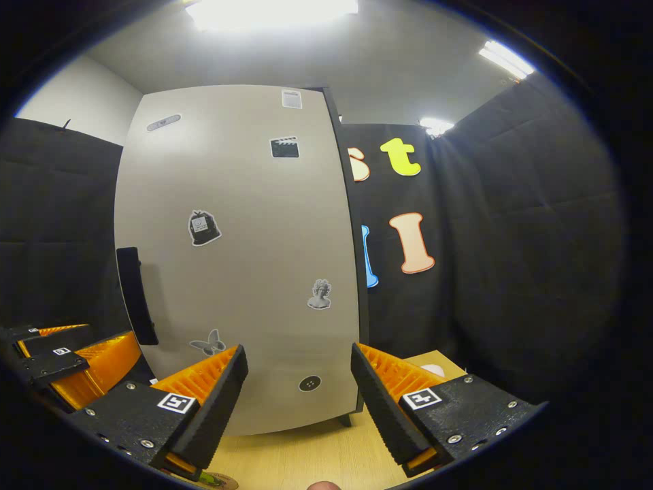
- What's the distance from my viewpoint to point (330,315) in cm?
- 31.2 cm
- distance camera point (404,303)
I need it in cm.
- 84.3 cm
- In terms of depth, which comes first from the camera: point (390,186) or point (378,324)?
- Point (378,324)
- Estimate the true distance between point (458,363) and point (475,267). I need it in cm.
- 56.2 cm
- i need the depth for point (405,344)
I need it in cm.
- 80.3 cm
- Depth to point (475,267), please. I need it in cm.
- 77.5 cm
- Tell me the distance from the camera to point (458,363). I need it in cm.
- 79.0 cm
